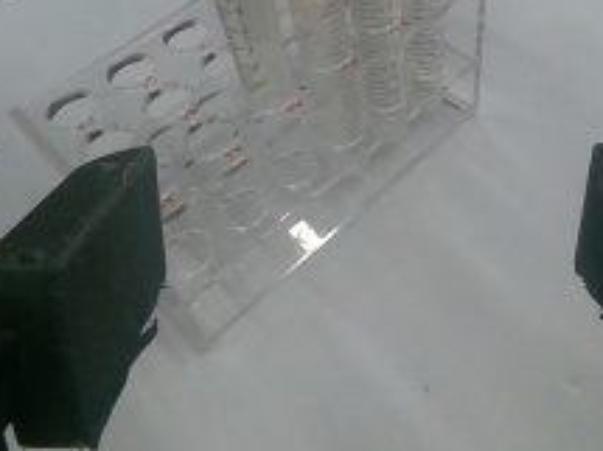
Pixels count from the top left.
The depth of the point at 340,379 is 20.7cm.
The point at 402,144 sits 25.6cm from the camera.
The vector from the point at 340,107 to the point at 183,54 has a length of 5.9cm.
Along the camera's viewing axis, the point at 183,54 is 21.2cm out.
Comparing the point at 211,144 with the point at 357,275, the nearer to the camera is the point at 211,144.
